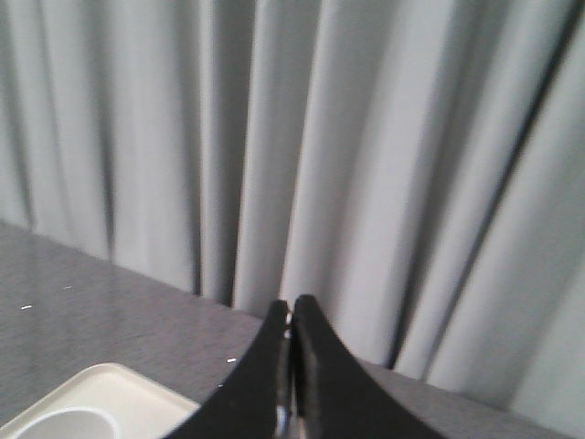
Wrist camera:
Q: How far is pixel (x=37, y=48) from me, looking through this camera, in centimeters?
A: 77.5cm
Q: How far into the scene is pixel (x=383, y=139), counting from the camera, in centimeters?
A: 56.8cm
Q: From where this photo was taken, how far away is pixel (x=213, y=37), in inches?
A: 24.1in
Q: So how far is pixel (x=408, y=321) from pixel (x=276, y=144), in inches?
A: 12.3in
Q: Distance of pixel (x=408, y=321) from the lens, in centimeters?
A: 63.7cm
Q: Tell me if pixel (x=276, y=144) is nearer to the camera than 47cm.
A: nope
